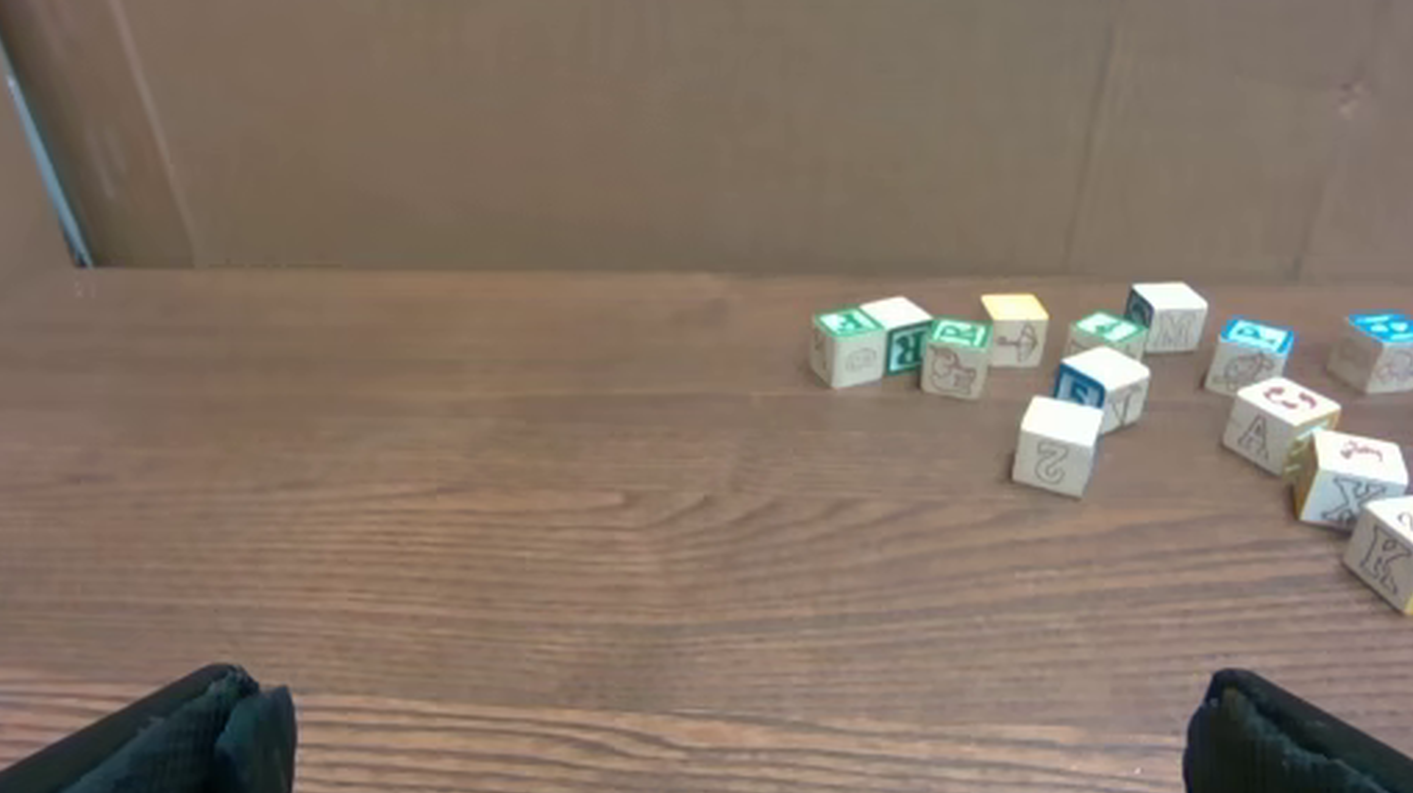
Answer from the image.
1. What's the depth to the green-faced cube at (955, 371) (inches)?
18.2
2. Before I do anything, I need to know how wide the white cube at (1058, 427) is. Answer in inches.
1.2
